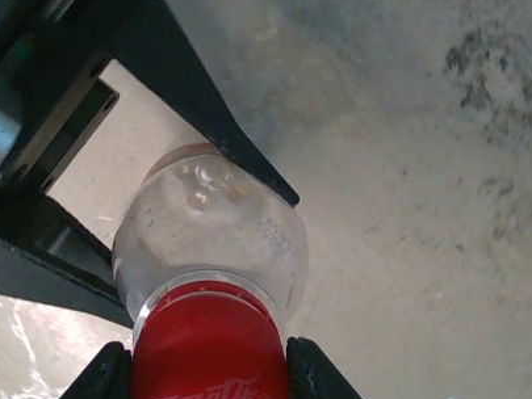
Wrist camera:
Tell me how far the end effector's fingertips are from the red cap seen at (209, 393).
7 mm.
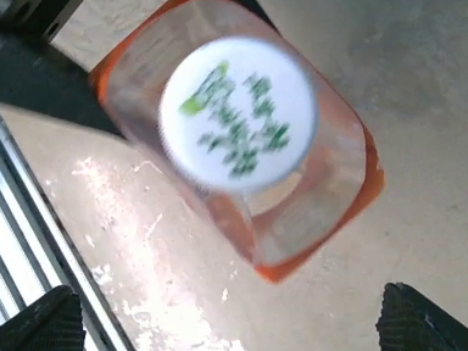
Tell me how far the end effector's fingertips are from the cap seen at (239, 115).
39 mm.
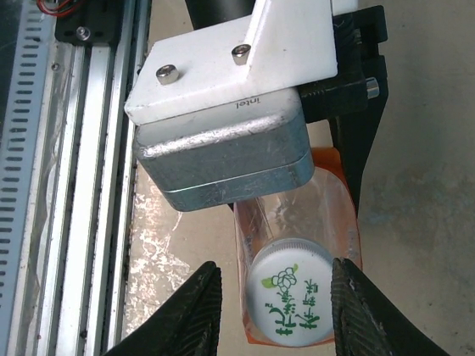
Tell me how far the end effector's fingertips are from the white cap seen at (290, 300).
9 mm.
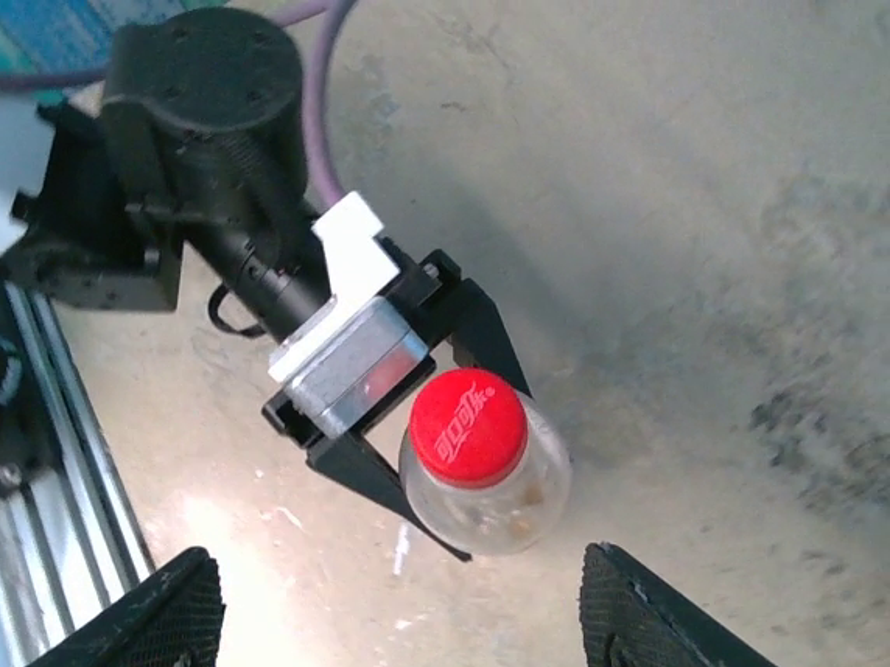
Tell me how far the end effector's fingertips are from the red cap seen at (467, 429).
59 mm.
